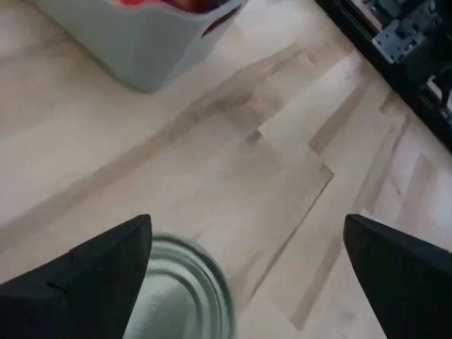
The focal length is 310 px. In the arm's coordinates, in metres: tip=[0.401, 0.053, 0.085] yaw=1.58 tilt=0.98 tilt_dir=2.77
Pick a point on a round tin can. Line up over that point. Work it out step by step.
Round tin can: at (184, 306)
Where the gripper would land: (160, 276)
Error right in the image ≈ 0.017 m
Error up in the image ≈ -0.015 m
Image right, in the arm's axes = (cos(yaw), sin(yaw)) = (cos(1.58), sin(1.58)) = (-0.009, 1.000)
Image up, in the arm's axes = (-sin(yaw), cos(yaw)) = (-1.000, -0.009)
Move = error right * image right + error up * image up = 0.017 * (-0.009, 1.000) + (-0.015) * (-1.000, -0.009) = (0.015, 0.017) m
Goal = tip + move = (0.401, 0.053) + (0.015, 0.017) = (0.416, 0.070) m
Distance to move = sqrt(0.015^2 + 0.017^2) = 0.023 m
Lined up before moving (within 0.02 m)? 0.023 >= 0.02, so no
